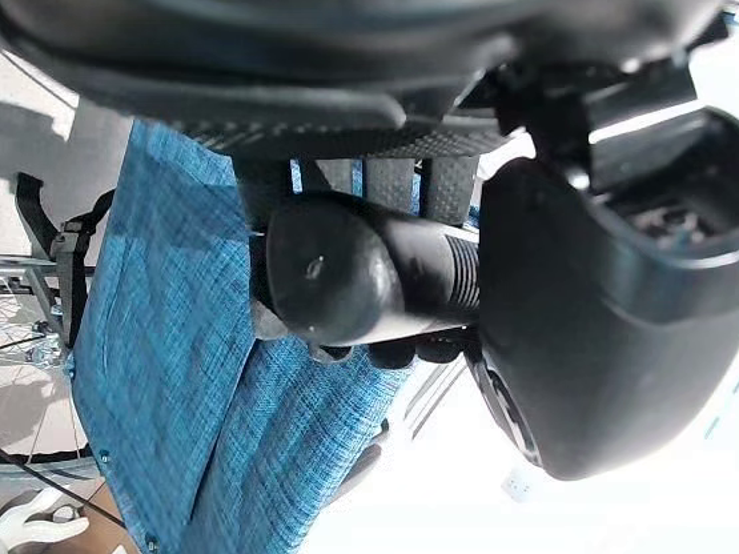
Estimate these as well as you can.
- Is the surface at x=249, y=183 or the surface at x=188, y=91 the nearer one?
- The surface at x=188, y=91.
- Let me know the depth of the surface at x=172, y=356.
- Roughly 0.321 meters.
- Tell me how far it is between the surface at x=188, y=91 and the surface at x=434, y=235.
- Roughly 0.066 meters.
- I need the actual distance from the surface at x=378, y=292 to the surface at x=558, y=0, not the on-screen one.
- Roughly 0.057 meters.
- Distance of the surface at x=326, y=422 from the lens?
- Roughly 0.225 meters.
